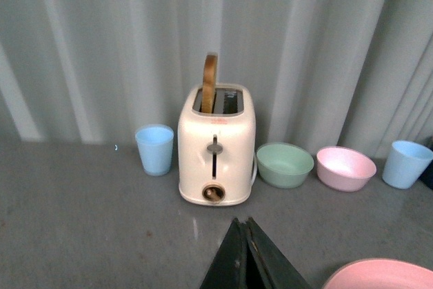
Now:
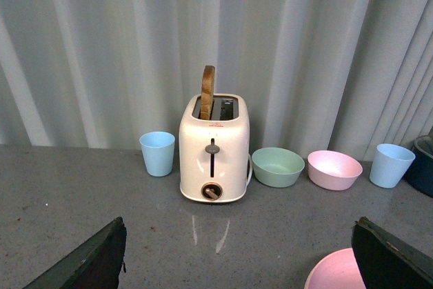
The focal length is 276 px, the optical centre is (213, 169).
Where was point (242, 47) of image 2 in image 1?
[247, 35]
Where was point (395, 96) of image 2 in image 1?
[413, 89]
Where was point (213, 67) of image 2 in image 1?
[215, 57]
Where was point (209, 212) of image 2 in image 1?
[211, 215]
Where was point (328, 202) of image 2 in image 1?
[339, 204]
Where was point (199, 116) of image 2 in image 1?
[200, 110]
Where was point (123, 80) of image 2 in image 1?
[118, 70]
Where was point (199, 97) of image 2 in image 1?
[200, 89]
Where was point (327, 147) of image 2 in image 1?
[336, 143]
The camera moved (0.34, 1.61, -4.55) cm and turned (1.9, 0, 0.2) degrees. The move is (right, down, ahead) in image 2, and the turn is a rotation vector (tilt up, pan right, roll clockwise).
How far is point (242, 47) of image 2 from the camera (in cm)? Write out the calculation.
Match in image 1: (247, 35)
Lens distortion: small
With the camera's turn undone = (247, 35) rotated by (-1.9, 0, -0.2) degrees = (246, 46)
Parallax in x = 246 − 242 = 4 px, too small to triangulate
Depth ≈ 62.7 cm
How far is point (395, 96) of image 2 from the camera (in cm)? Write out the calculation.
Match in image 1: (413, 89)
Lens distortion: small
With the camera's turn undone = (413, 89) rotated by (-1.9, 0, -0.2) degrees = (411, 98)
Parallax in x = 411 − 395 = 16 px
Pixels from centre = 411 − 213 = 198 px
Depth = (focal length × move right − pixels from centre × move ahead) / parallax = (276 × 0.34 − 198 × (-4.55)) / 16 = (93.84 − (-900.9)) / 16 = 994.74 / 16 = 62.2 cm
